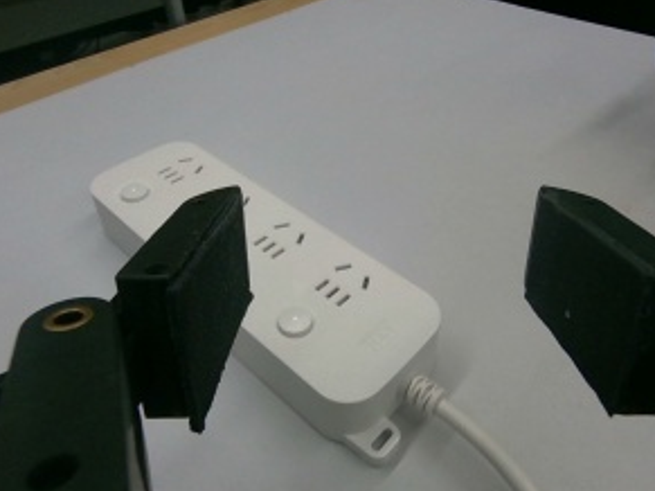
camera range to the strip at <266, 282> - 22.0 centimeters
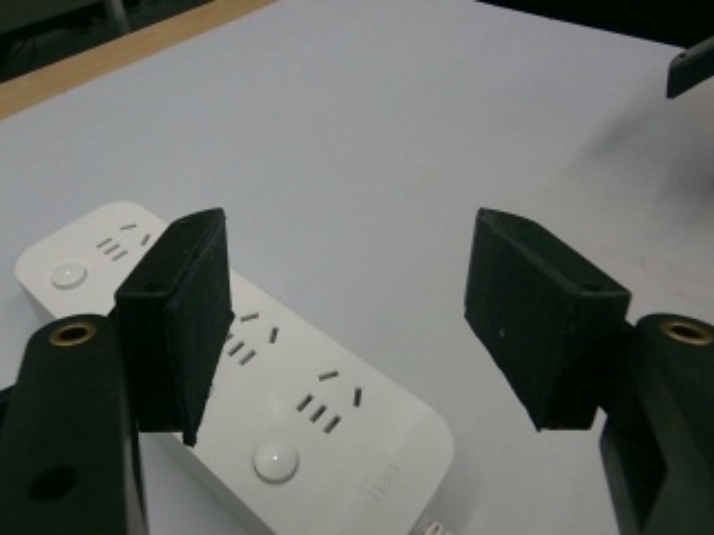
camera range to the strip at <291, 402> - 17.4 centimeters
